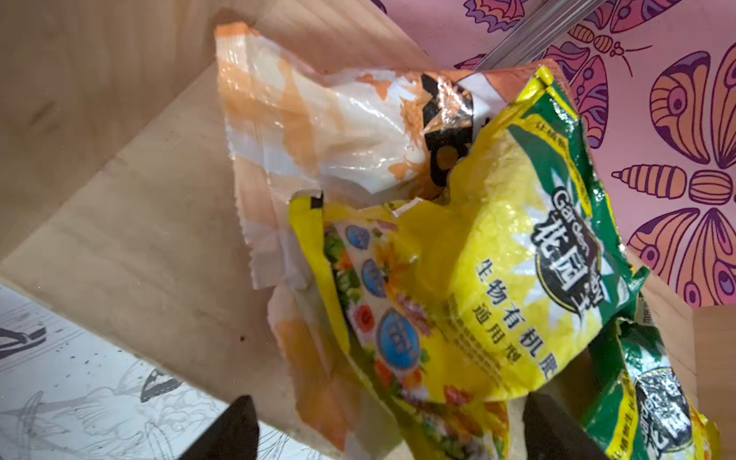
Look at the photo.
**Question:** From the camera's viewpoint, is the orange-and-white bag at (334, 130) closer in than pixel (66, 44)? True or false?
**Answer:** False

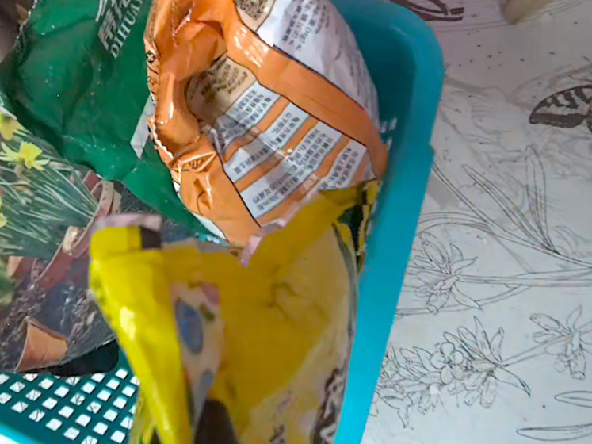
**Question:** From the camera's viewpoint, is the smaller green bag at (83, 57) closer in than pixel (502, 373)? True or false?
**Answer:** True

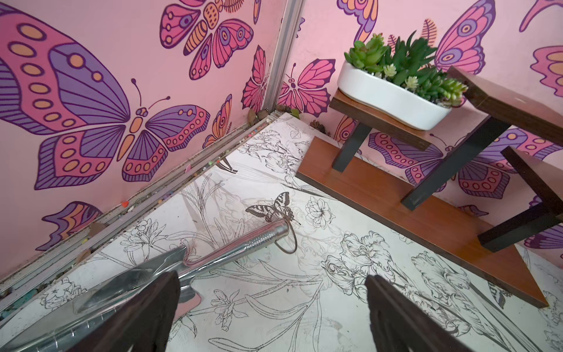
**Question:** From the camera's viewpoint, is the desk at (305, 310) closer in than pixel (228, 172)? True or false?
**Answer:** True

